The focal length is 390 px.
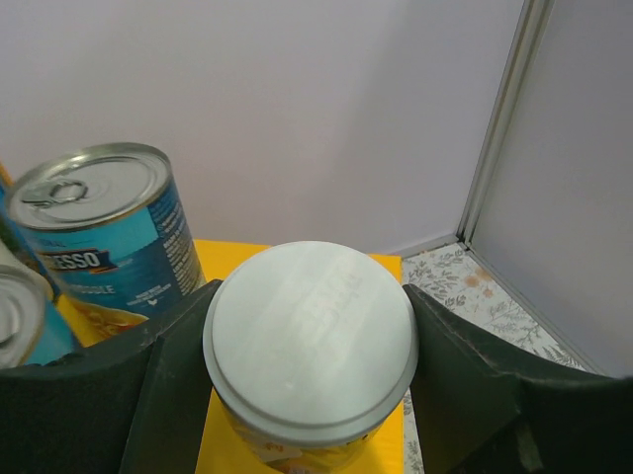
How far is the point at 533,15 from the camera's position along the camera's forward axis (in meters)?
0.582

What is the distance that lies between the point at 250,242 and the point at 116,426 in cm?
60.2

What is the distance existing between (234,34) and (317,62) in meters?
0.116

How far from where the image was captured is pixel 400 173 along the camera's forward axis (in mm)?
701

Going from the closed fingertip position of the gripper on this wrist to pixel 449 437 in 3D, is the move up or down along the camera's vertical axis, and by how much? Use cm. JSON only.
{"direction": "down", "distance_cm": 2.6}

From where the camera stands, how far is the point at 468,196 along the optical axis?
2.681 feet

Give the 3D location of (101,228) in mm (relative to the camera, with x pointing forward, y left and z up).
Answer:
(189, 107, 7)

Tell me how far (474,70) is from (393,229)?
321 millimetres

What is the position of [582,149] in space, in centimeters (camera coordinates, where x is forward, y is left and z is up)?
(58.0, -40.2, 14.2)

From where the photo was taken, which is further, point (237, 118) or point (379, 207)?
point (379, 207)

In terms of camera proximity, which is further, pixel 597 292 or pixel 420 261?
pixel 420 261

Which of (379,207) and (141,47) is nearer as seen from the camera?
(141,47)

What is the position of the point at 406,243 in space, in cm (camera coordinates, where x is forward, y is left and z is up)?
(83.6, -19.2, -0.2)

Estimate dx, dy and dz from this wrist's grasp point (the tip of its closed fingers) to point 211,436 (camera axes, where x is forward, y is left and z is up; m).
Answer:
(0.065, 0.056, -0.091)

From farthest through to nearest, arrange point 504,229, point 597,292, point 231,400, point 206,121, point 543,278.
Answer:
point 504,229 → point 543,278 → point 597,292 → point 206,121 → point 231,400

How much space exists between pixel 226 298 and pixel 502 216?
760mm

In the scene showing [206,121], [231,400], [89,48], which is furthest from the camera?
[206,121]

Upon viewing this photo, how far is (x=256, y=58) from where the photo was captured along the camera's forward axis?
48.1cm

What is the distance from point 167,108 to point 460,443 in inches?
19.59

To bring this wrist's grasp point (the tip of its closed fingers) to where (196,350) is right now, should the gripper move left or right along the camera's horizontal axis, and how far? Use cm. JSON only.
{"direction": "left", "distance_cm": 3.0}

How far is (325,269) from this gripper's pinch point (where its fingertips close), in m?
0.025

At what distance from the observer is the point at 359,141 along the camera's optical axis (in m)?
0.621

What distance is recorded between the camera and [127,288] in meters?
0.215

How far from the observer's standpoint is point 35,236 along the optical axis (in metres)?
0.189

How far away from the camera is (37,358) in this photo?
0.138m

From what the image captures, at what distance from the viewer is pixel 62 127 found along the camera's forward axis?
444 mm

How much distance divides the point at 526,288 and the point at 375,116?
459 mm
